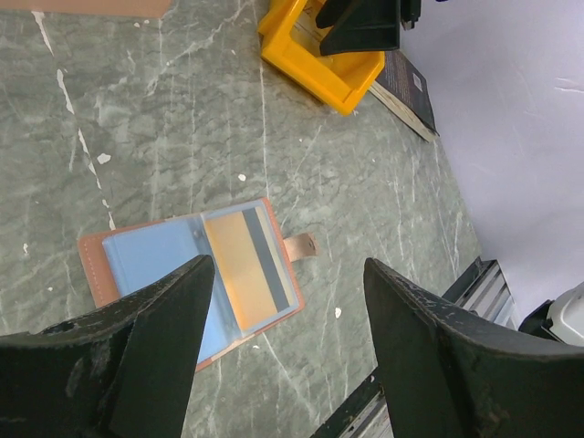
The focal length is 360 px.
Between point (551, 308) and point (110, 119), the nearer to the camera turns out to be point (110, 119).
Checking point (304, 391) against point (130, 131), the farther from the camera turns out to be point (304, 391).
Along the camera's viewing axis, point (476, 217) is 68.9 centimeters out.
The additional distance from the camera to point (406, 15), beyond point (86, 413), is 28.9 centimeters.
